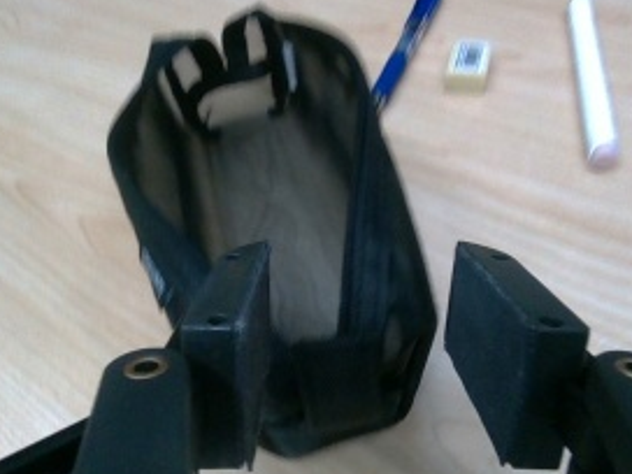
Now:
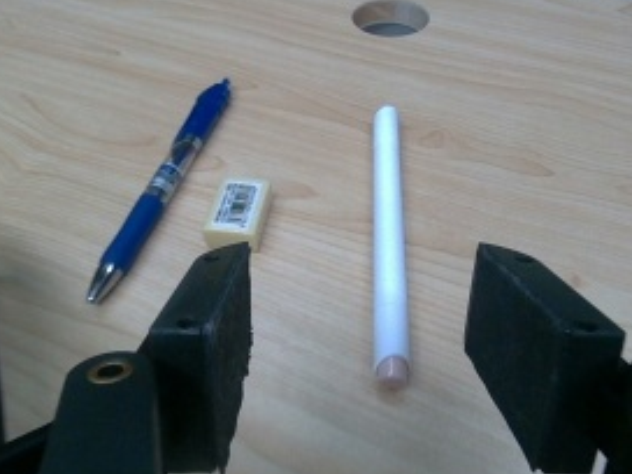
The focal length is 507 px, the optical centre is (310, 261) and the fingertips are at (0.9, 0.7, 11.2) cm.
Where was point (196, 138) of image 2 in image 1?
[422, 20]
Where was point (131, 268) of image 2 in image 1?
[390, 100]
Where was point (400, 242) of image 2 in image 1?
[604, 79]
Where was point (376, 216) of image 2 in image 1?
[581, 65]
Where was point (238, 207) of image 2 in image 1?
[471, 57]
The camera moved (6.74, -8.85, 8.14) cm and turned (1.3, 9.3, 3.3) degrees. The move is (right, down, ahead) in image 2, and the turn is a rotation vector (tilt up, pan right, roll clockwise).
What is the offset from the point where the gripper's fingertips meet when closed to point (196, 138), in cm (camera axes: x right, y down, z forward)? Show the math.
Match in image 1: (422, 20)
Lens distortion: small
Corrected for the turn = (422, 20) rotated by (-1.3, -9.3, -3.3) degrees = (324, 35)
Parallax in x = 324 - 196 = 128 px
Pixels from centre = 324 - 310 = 14 px
Depth = (focal length * move right - pixels from centre * move ahead) / parallax = (507 * 6.74 - 14 * 8.14) / 128 = (3417.18 - 113.96) / 128 = 3303.22 / 128 = 25.8 cm
Right of the camera = (x - centre x) * depth / focal length = (196 - 310) * 25.8 / 507 = -5.8 cm
Down from the camera = (y - centre y) * depth / focal length = (138 - 261) * 25.8 / 507 = -6.3 cm
Offset = (right, down, depth) - fingertips = (-5.8, -6.3, 25.8) - (0.9, 0.7, 11.2) = (-6.7, -7.0, 14.6) cm
Between the fingers? no
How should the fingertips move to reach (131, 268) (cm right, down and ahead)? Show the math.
Match in image 1: (390, 100)
Lens distortion: small
Corrected for the turn = (390, 100) rotated by (-1.3, -9.3, -3.3) degrees = (298, 112)
Parallax in x = 298 - 131 = 167 px
Pixels from centre = 298 - 310 = -12 px
Depth = (focal length * move right - pixels from centre * move ahead) / parallax = (507 * 6.74 - (-12) * 8.14) / 167 = (3417.18 - (-97.68)) / 167 = 3514.86 / 167 = 21.0 cm
Right of the camera = (x - centre x) * depth / focal length = (131 - 310) * 21.0 / 507 = -7.4 cm
Down from the camera = (y - centre y) * depth / focal length = (268 - 261) * 21.0 / 507 = 0.3 cm
Offset = (right, down, depth) - fingertips = (-7.4, 0.3, 21.0) - (0.9, 0.7, 11.2) = (-8.3, -0.4, 9.8) cm
Between the fingers? no
